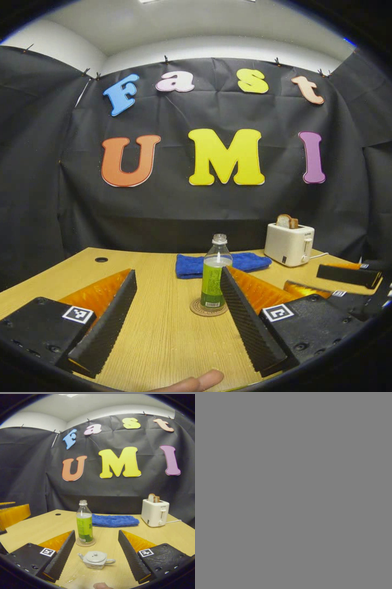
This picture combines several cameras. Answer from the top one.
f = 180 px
Could you check if pixel (x=63, y=301) is closer to the camera than 6 inches? (Y/N) -> Y.
What depth would a depth sensor at the camera report for pixel (x=295, y=277)? Reply in plain English. -> Along the camera's viewing axis, pixel (x=295, y=277) is 16.1 inches out.
Could you check which is nearer to the camera, pixel (x=249, y=172) or pixel (x=216, y=308)? Reply in plain English. -> Between pixel (x=249, y=172) and pixel (x=216, y=308), the one more in the foreground is pixel (x=216, y=308).
From where the camera stands, is pixel (x=163, y=309) or pixel (x=98, y=136) closer? Reply in plain English. -> Between pixel (x=163, y=309) and pixel (x=98, y=136), the one that comes first in depth is pixel (x=163, y=309).
